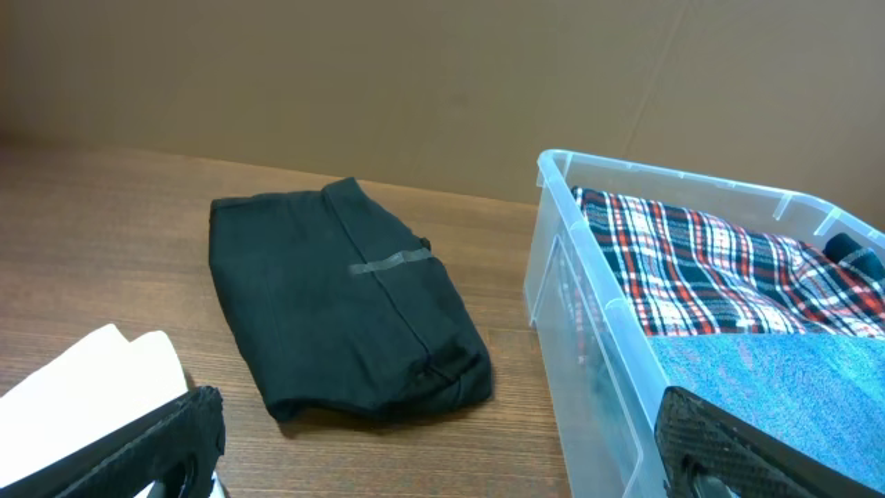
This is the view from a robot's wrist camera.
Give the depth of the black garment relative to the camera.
0.316 metres
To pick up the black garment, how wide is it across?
0.166 metres
